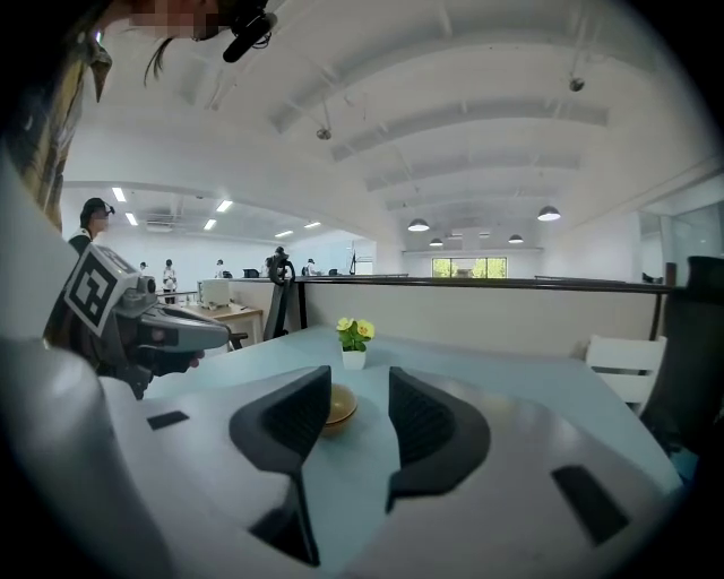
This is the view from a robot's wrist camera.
Pick the nearer of pixel 227,242 and the bowl. If something is missing from the image, reply "can't see it". Answer: The bowl.
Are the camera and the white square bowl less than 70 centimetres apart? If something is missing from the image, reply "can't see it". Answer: can't see it
Compute the depth of pixel 468,314 in camera coordinates. Answer: Approximately 56 centimetres.
What depth does the camera see pixel 397,336 at? Answer: Approximately 72 centimetres.
